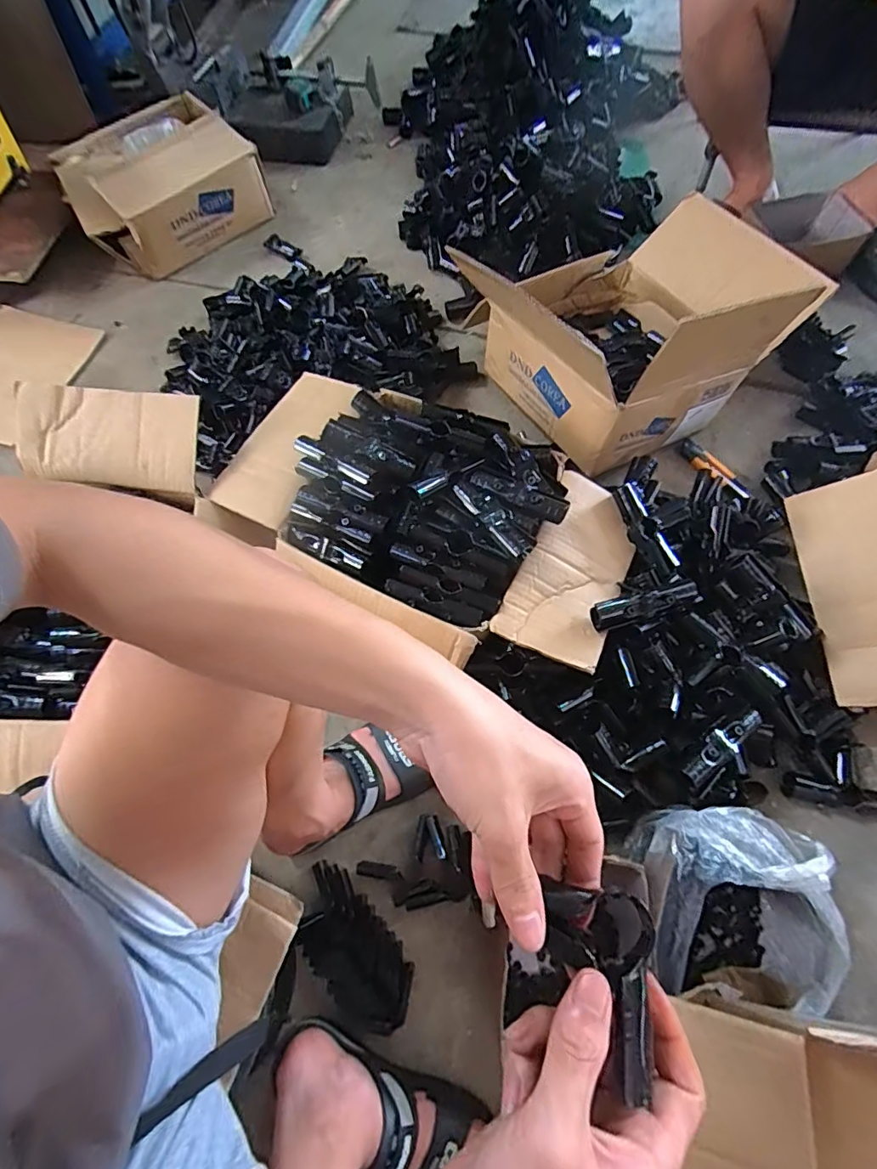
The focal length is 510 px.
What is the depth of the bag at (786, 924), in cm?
57.2
